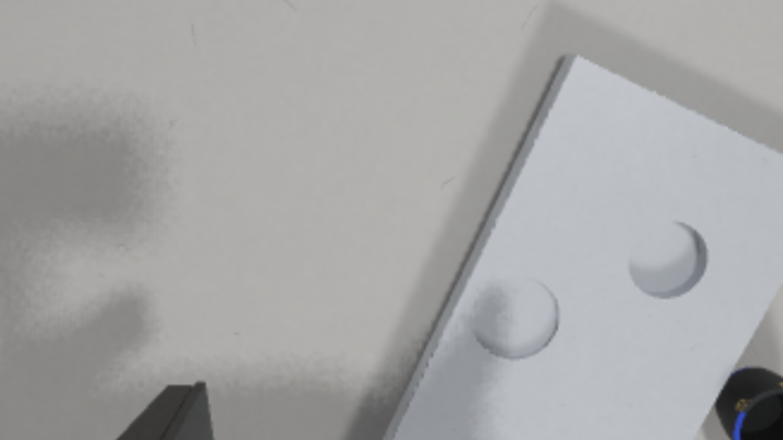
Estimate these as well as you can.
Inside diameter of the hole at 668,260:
31 mm
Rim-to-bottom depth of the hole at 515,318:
3 mm
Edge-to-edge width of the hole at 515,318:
35 mm
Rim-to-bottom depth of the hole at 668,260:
8 mm
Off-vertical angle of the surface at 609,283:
90°
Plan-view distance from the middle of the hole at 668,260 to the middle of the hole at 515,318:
63 mm
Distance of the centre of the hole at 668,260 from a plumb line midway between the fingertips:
83 mm
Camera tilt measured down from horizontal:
77°
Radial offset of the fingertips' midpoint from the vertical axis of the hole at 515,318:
48 mm
